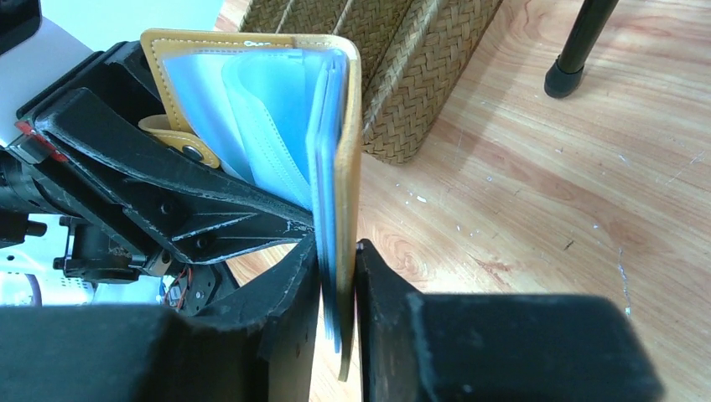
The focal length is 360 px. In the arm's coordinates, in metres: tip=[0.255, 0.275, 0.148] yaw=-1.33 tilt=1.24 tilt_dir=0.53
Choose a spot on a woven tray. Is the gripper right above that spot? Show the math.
Woven tray: at (416, 37)
Where the gripper would land: (470, 262)
Gap right in the image ≈ 0.005 m (measured in the arm's xy plane; from this camera angle, the point appears left of the landing spot)
Gap up in the image ≈ 0.139 m
Image right, in the arm's axes = (cos(yaw), sin(yaw)) = (cos(-1.33), sin(-1.33)) = (0.238, -0.971)
Image up, in the arm's axes = (-sin(yaw), cos(yaw)) = (0.971, 0.238)
Move = gap right × image right + gap up × image up = 0.005 × (0.238, -0.971) + 0.139 × (0.971, 0.238) = (0.136, 0.028) m
Target = tip + move = (0.255, 0.275) + (0.136, 0.028) = (0.391, 0.303) m
Distance to move = √(0.136² + 0.028²) = 0.139 m
Lined up (within 0.02 m)? 0.139 ≥ 0.02, so no
